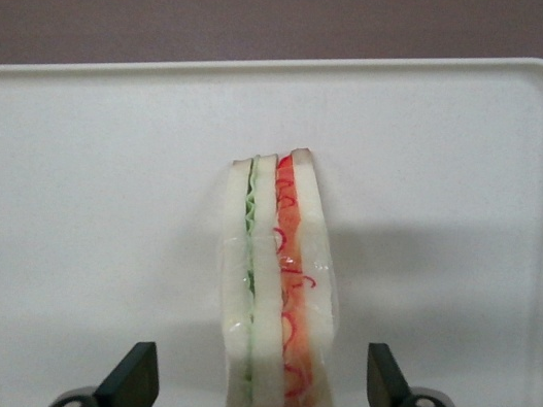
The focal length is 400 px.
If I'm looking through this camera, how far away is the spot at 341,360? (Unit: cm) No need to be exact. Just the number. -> 25
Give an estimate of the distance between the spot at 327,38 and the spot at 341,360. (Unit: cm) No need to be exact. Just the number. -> 19
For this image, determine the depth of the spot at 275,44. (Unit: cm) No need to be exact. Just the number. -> 23
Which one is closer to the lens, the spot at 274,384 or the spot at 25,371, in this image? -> spot at 274,384
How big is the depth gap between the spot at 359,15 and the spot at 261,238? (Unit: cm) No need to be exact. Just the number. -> 4
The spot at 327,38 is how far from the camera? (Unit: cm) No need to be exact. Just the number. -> 23
